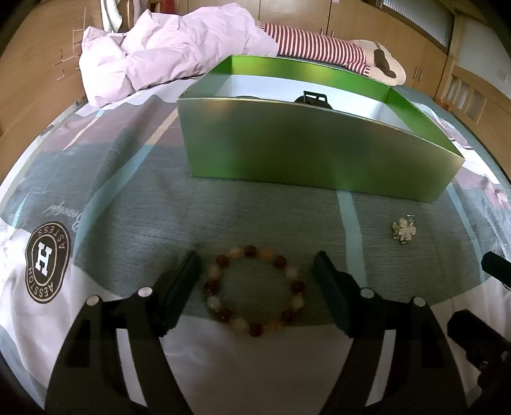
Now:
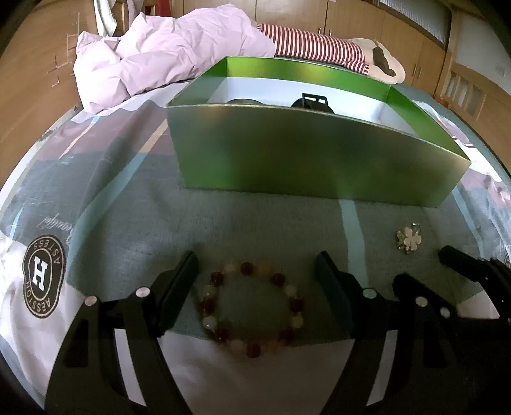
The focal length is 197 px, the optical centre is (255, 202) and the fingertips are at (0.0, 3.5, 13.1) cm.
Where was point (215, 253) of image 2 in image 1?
[220, 238]
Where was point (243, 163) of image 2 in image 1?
[247, 155]
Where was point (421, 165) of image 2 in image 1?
[417, 161]
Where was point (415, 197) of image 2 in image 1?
[410, 191]
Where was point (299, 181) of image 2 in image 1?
[300, 172]
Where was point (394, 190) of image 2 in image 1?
[390, 183]
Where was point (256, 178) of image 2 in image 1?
[260, 169]
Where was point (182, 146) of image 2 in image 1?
[190, 137]
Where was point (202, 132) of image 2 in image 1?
[211, 124]
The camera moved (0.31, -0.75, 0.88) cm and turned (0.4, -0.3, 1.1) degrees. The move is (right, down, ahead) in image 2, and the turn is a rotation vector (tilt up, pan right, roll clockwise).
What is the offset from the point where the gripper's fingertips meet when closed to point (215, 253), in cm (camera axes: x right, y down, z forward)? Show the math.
Same point in image 1: (220, 238)
Lens distortion: too large to triangulate
Estimated depth ≈ 11.9 cm
Right of the camera = (x - centre x) * depth / focal length = (215 - 255) * 11.9 / 197 = -2.4 cm
Down from the camera = (y - centre y) * depth / focal length = (253 - 202) * 11.9 / 197 = 3.1 cm
From the fingertips = (right, down, depth) - fingertips = (-2.4, 3.1, 11.9) - (0.0, 3.5, 13.1) = (-2.4, -0.4, -1.2) cm
Would closing now pinch that exact spot? maybe
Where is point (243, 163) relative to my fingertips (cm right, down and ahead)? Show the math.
Same point in image 1: (247, 155)
Lens distortion: small
Corrected for the turn = (247, 155) rotated by (-0.4, 0.3, -1.1) degrees = (247, 157)
Parallax in y = 157 - 163 = -6 px, too small to triangulate
Estimated depth ≈ 13.0 cm
Right of the camera = (x - centre x) * depth / focal length = (243 - 255) * 13.0 / 197 = -0.8 cm
Down from the camera = (y - centre y) * depth / focal length = (163 - 202) * 13.0 / 197 = -2.6 cm
From the fingertips = (right, down, depth) - fingertips = (-0.8, -2.6, 13.0) - (0.0, 3.5, 13.1) = (-0.8, -6.1, -0.1) cm
Would closing now pinch that exact spot? no
